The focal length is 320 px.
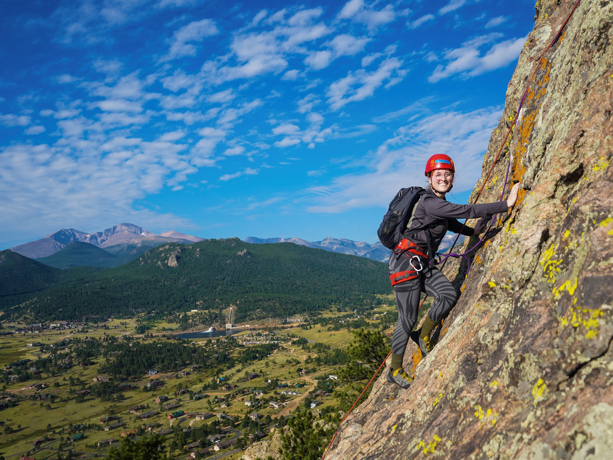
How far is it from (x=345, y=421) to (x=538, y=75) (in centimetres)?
949

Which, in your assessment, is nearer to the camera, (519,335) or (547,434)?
(547,434)

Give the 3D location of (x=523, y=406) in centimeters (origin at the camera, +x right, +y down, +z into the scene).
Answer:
(238, 193, 354)

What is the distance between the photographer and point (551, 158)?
4.87 meters

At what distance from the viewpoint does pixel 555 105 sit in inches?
216

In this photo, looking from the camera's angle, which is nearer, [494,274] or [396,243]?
[494,274]

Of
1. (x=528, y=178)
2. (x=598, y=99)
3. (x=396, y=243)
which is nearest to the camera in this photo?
(x=598, y=99)

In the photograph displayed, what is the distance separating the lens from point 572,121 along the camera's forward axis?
4839mm

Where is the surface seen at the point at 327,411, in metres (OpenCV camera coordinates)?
(2.63, 22.14, 39.27)

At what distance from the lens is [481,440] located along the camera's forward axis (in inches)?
151

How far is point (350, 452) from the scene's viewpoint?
6952 millimetres

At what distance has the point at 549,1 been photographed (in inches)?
343

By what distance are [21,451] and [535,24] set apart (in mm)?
100473

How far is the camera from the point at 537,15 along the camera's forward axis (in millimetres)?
9435

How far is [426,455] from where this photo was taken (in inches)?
174

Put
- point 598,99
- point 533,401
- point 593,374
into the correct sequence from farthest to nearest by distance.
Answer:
1. point 598,99
2. point 533,401
3. point 593,374

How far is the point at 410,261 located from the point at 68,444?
9263 centimetres

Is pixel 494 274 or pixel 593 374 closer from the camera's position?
pixel 593 374

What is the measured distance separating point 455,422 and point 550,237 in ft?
9.32

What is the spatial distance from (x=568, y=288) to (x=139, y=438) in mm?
83774

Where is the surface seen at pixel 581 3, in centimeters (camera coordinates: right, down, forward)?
(492, -405, 579)

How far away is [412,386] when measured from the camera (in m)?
6.36

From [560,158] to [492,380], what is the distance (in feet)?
10.6
